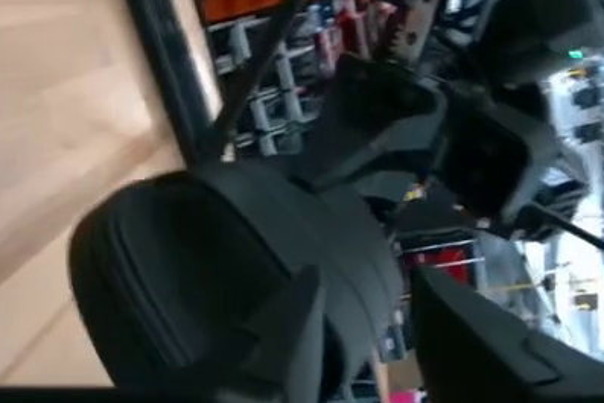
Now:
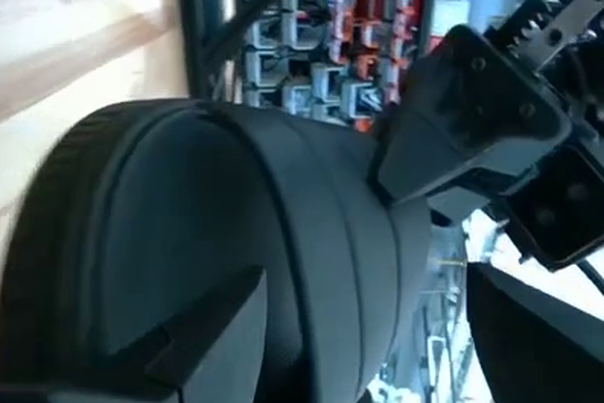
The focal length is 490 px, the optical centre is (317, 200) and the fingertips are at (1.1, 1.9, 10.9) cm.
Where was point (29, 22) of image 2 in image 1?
[43, 172]
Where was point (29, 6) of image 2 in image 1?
[41, 161]
